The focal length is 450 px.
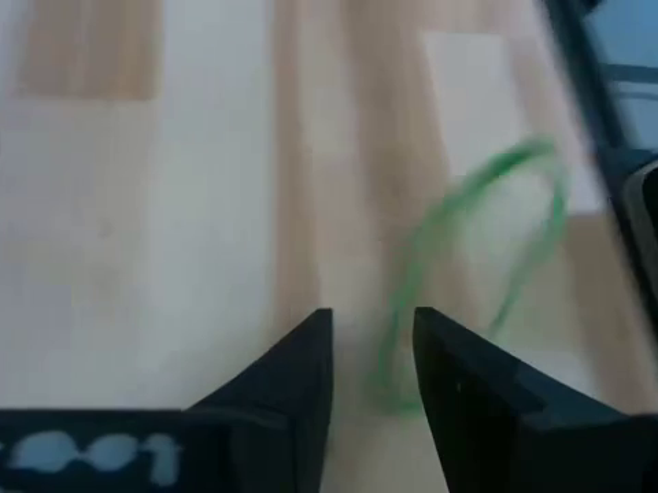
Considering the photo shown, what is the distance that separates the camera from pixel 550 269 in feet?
0.41

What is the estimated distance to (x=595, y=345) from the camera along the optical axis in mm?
116

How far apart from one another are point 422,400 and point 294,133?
8.0 centimetres

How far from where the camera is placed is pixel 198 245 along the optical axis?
0.11 metres

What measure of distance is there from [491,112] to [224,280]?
3.89 inches

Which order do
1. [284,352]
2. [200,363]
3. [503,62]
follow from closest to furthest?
[284,352]
[200,363]
[503,62]

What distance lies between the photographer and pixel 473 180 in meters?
0.13

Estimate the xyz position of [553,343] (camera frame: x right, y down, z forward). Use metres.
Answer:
(0.059, 0.025, 0.115)

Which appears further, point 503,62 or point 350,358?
point 503,62

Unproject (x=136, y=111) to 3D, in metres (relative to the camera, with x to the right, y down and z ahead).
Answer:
(-0.054, -0.038, 0.125)

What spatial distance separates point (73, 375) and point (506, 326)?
104mm

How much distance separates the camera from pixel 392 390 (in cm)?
10.5

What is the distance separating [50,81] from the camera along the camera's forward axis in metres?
0.12

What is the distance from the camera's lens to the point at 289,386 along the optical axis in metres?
0.07

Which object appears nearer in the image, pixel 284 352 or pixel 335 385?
pixel 284 352

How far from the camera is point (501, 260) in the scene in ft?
0.40

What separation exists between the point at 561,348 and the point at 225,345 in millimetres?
86

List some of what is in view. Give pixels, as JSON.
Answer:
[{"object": "green rubber band", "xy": [479, 260]}]
